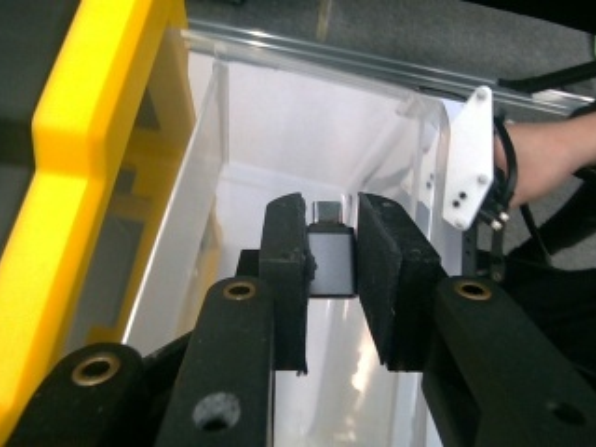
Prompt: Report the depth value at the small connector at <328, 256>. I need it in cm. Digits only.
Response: 10.6

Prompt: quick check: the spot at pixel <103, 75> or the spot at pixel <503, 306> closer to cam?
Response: spot at pixel <503, 306>

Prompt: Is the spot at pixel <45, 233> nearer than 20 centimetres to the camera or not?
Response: yes

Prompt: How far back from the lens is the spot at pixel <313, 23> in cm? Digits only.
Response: 137.3

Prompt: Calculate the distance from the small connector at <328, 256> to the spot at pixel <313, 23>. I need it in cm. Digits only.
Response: 144.5

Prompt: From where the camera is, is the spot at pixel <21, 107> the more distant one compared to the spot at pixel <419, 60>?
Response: no

